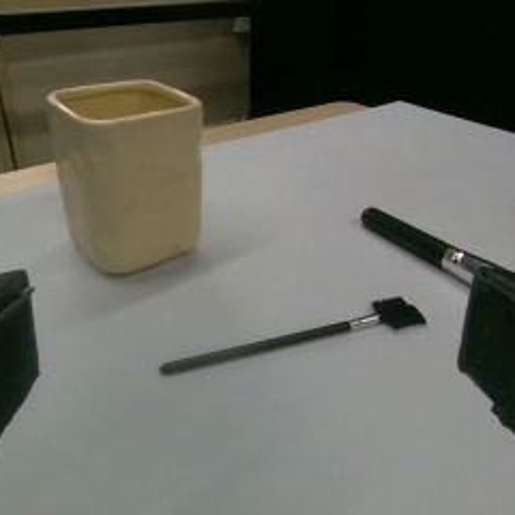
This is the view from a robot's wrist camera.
How far away from the viewer does the cream square cup sit? -> About 0.273 meters.
How far away from the viewer does the thicker black makeup brush at pixel (423, 243) sit? -> About 0.335 meters.
How far away from the viewer does the thin black brush at pixel (295, 340) sit? -> About 0.267 meters.
How long is the cream square cup, as best you can tell? -> About 0.133 meters.
